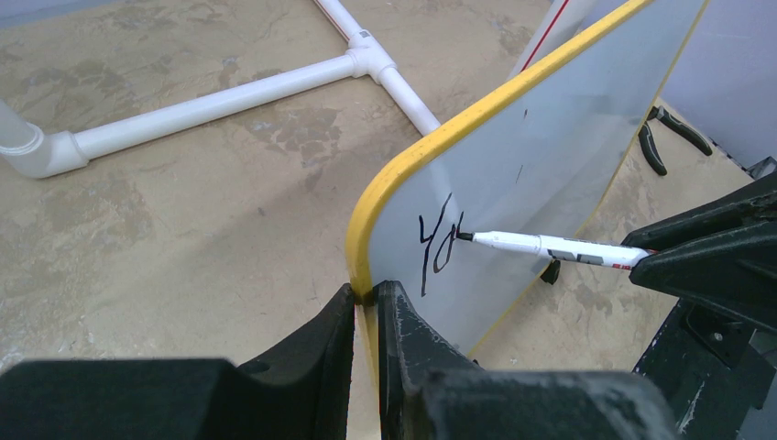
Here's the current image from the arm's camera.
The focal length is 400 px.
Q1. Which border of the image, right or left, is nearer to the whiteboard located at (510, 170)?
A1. Right.

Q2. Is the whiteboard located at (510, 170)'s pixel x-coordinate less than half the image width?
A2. No.

